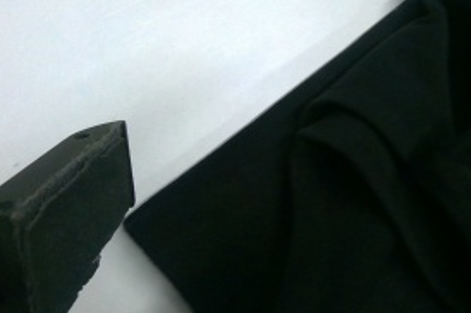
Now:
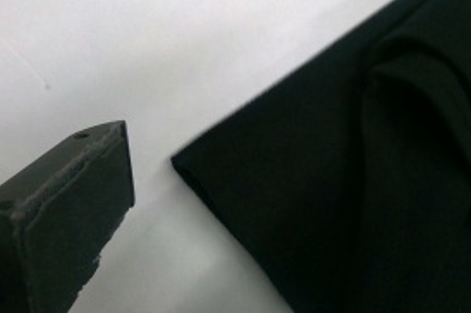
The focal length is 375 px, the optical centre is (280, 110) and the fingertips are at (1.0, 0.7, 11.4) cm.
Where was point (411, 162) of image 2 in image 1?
[337, 211]
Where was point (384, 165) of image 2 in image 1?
[311, 216]
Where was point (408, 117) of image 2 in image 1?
[333, 172]
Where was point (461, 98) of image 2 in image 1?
[379, 152]
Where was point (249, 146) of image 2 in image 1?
[189, 207]
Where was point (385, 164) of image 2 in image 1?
[313, 214]
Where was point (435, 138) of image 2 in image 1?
[358, 188]
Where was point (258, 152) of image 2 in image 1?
[198, 212]
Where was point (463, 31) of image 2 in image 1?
[384, 90]
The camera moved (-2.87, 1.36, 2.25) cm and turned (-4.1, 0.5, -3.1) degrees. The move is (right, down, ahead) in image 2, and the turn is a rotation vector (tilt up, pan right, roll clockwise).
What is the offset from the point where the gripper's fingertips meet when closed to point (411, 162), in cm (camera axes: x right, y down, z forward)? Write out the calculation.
Match in image 1: (337, 211)
Lens distortion: small
Corrected for the turn = (337, 211) rotated by (4.1, -0.5, 3.1) degrees = (328, 185)
Shift in x = 328 − 411 = -83 px
Pixels from centre = 328 − 280 = 48 px
Depth = (focal length × move right − pixels from centre × move ahead) / shift = (375 × (-2.87) − 48 × 2.25) / (-83) = (-1076.25 − 108) / (-83) = -1184.25 / (-83) = 14.3 cm
Right of the camera = (x − centre x) × depth / focal length = (411 − 280) × 14.3 / 375 = 5.0 cm
Down from the camera = (y − centre y) × depth / focal length = (162 − 110) × 14.3 / 375 = 2.0 cm
Offset = (right, down, depth) − fingertips = (5.0, 2.0, 14.3) − (1.0, 0.7, 11.4) = (4.0, 1.3, 2.9) cm
If I closed now, would that point be between the fingertips? no
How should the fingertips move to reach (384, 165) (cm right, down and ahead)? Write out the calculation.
Match in image 1: (311, 216)
Lens distortion: small
Corrected for the turn = (311, 216) rotated by (4.1, -0.5, 3.1) degrees = (302, 189)
Shift in x = 302 − 384 = -82 px
Pixels from centre = 302 − 280 = 22 px
Depth = (focal length × move right − pixels from centre × move ahead) / shift = (375 × (-2.87) − 22 × 2.25) / (-82) = (-1076.25 − 49.5) / (-82) = -1125.75 / (-82) = 13.7 cm
Right of the camera = (x − centre x) × depth / focal length = (384 − 280) × 13.7 / 375 = 3.8 cm
Down from the camera = (y − centre y) × depth / focal length = (165 − 110) × 13.7 / 375 = 2.0 cm
Offset = (right, down, depth) − fingertips = (3.8, 2.0, 13.7) − (1.0, 0.7, 11.4) = (2.8, 1.3, 2.3) cm
If I closed now, would that point be between the fingertips? no
